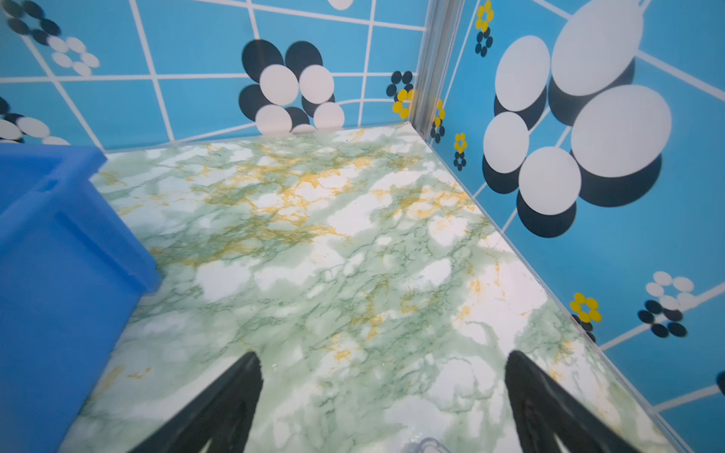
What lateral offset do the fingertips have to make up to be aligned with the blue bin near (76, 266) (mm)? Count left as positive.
187

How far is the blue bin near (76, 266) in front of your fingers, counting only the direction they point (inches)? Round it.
3

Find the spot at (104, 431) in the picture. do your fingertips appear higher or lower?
higher

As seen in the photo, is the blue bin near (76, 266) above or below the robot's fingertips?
above

